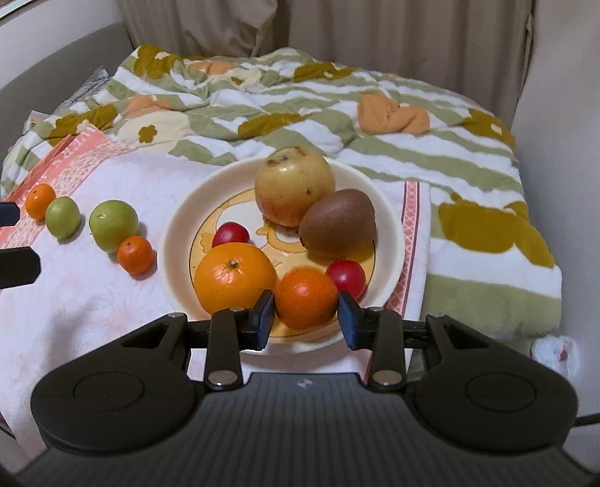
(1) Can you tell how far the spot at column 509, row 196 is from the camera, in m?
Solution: 0.506 meters
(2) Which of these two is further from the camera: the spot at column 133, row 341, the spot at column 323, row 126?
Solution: the spot at column 323, row 126
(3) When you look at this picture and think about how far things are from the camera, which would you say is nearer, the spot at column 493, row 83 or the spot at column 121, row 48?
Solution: the spot at column 493, row 83
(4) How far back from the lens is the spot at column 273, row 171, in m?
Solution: 0.225 meters
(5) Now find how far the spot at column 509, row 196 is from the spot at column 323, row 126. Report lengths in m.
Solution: 0.477 meters
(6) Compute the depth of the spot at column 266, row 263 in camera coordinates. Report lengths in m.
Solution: 0.188 meters
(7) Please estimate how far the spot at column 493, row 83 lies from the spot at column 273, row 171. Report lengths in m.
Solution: 1.292 meters
